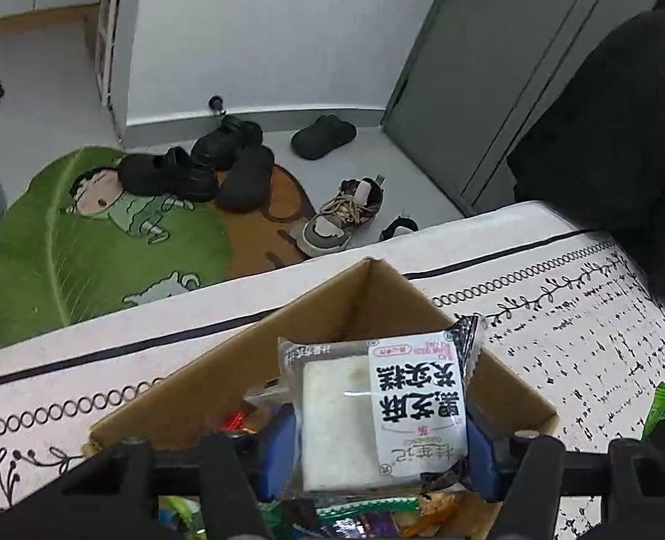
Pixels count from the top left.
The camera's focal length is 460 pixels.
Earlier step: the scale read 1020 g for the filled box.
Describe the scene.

A gripper holds a wrapped snack above an open cardboard box containing colourful packets, on a patterned cloth. Beyond it, several shoes lie on the floor and on a green and brown cartoon mat. A grey door or cabinet stands to the right.

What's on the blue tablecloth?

The tablecloth is white, not blue; a cardboard box is on it.

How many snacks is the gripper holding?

Just one.

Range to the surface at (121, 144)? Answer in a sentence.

Seen from the camera, the surface at (121, 144) lies at a depth of 1104 mm.

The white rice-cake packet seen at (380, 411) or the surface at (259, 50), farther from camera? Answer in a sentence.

In terms of distance to the camera, between the white rice-cake packet seen at (380, 411) and the surface at (259, 50) the larger belongs to the surface at (259, 50).

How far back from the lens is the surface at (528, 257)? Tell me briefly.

The surface at (528, 257) sits 463 mm from the camera.

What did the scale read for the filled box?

The scale read 1020 g.

